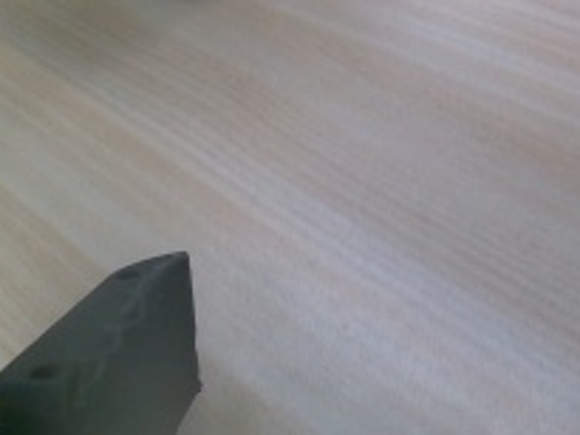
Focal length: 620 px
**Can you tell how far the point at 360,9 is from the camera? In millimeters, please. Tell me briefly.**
171 millimeters from the camera.

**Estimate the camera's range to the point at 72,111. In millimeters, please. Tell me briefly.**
166 millimeters, roughly.

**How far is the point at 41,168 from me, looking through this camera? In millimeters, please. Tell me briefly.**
The point at 41,168 sits about 156 millimeters away.

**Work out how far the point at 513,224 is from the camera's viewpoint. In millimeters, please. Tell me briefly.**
The point at 513,224 sits about 126 millimeters away.

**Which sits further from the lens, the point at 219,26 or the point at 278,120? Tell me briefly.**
The more distant is the point at 219,26.

